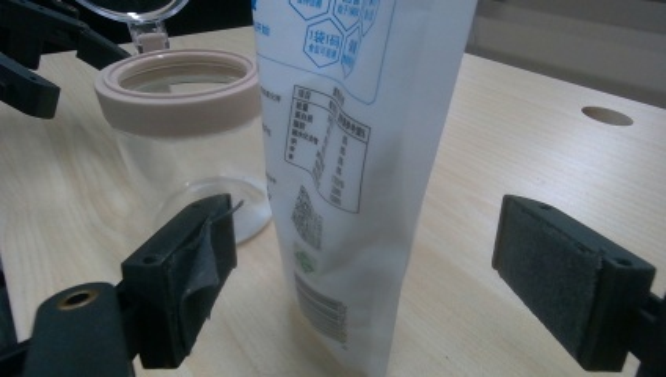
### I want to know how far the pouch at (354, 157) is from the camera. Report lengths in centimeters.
about 8.9 cm

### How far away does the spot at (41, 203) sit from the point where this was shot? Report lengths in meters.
about 0.224 m

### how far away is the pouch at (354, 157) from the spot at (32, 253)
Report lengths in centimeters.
about 20.5 cm

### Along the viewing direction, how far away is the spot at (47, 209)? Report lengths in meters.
about 0.219 m

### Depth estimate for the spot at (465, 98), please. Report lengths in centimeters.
about 39.0 cm

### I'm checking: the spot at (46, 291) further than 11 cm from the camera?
yes

